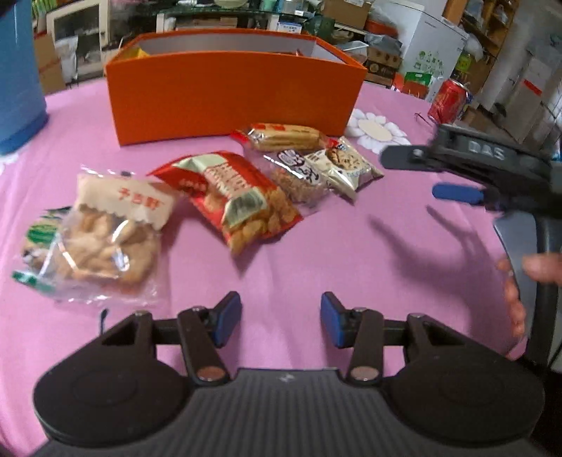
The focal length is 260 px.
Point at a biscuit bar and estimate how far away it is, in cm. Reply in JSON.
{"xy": [285, 137], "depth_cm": 25.8}
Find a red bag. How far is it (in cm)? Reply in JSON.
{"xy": [231, 197], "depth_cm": 16.7}
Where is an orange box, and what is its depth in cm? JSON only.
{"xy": [235, 91], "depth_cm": 23.7}
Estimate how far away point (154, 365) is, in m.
0.056
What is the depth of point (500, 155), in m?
0.108
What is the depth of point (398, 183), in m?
0.293
